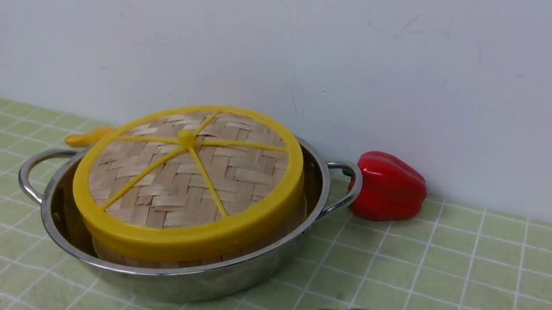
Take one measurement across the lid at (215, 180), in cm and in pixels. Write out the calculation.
True span ≈ 21.4 cm
Opposite edges: (74, 196), (302, 171)
Apparent span = √((302 - 74)² + (196 - 171)²) = 229 px
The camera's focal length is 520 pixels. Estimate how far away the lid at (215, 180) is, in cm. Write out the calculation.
Depth = focal length · true span / apparent span = 520 · 21.4 / 229 = 48.6 cm
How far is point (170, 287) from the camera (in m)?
0.443
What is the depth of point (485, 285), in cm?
51.6
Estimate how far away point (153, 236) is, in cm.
43.8
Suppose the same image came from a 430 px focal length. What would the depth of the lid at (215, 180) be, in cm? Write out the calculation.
Depth = focal length · true span / apparent span = 430 · 21.4 / 229 = 40.2 cm
